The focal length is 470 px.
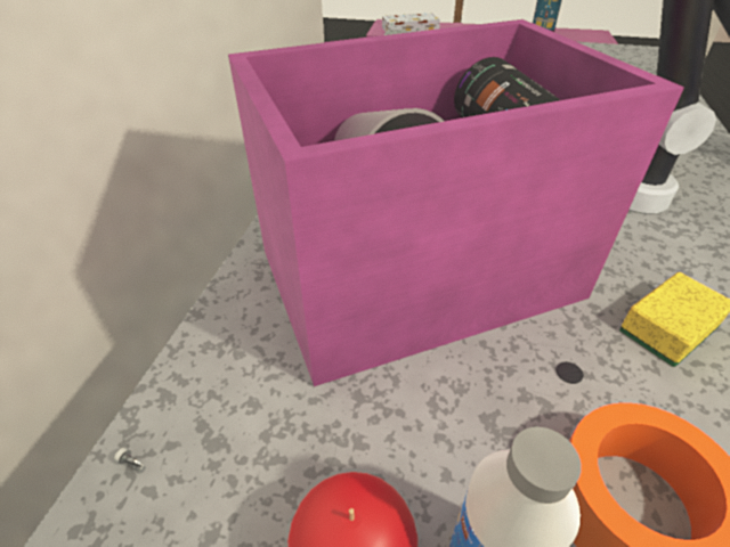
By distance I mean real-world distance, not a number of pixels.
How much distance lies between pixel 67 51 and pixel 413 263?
0.445 m

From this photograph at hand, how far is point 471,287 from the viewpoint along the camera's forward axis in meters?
0.407

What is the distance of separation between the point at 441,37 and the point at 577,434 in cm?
36.8

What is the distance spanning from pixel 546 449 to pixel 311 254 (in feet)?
0.598

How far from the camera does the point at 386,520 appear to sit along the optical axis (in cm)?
26.7

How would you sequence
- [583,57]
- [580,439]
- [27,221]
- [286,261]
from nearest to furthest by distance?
[580,439] → [286,261] → [583,57] → [27,221]

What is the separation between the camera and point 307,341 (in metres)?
0.377

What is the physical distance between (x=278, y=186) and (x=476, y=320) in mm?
231

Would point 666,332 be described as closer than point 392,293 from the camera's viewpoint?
No

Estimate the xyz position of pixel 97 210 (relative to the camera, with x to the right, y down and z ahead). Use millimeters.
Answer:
(-328, -78, 579)

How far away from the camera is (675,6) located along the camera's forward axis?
0.461m

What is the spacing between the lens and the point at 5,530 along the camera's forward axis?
0.519 metres

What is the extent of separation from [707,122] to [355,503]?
558 millimetres

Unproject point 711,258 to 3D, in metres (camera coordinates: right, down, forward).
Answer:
(0.398, -0.018, 0.542)

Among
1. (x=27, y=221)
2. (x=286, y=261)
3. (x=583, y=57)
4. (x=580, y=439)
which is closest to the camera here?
(x=580, y=439)

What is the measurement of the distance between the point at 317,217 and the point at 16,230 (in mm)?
367

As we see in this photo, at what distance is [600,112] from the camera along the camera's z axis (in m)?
0.332

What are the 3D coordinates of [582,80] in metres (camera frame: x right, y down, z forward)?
(0.192, -0.170, 0.416)

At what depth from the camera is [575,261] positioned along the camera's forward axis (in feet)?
1.445

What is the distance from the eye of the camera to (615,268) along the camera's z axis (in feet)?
1.738

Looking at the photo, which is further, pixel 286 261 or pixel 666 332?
pixel 666 332

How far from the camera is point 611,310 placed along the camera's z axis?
0.482 m

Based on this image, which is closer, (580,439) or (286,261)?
(580,439)
